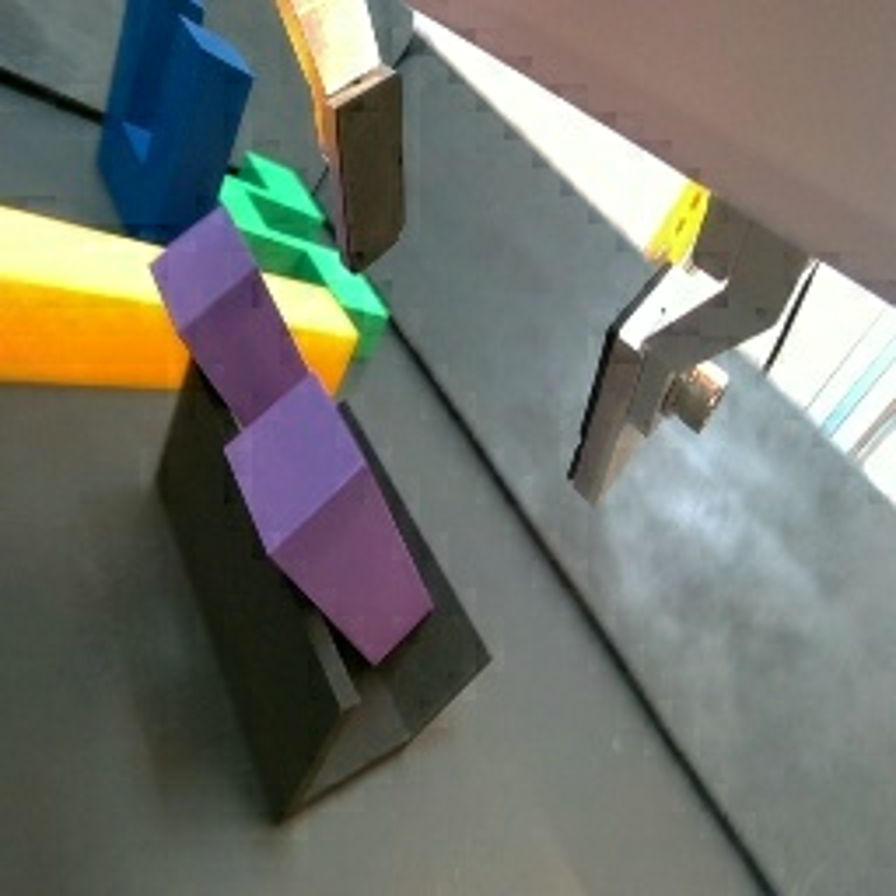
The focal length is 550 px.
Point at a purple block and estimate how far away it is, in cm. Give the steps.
Pixel: (316, 505)
Edges: (274, 556), (382, 498)
Size in pixels = sqrt((382 - 274)^2 + (556 - 498)^2) = 123 px
Physical size ≈ 3.1 cm
Depth = focal length * physical size / size in pixels = 550 * 3.1 / 123 = 13.9 cm
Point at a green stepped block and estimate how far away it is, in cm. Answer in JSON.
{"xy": [278, 215], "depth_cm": 41.1}
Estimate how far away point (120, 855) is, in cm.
14.4
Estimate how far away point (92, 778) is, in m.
0.151
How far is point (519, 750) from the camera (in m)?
0.250
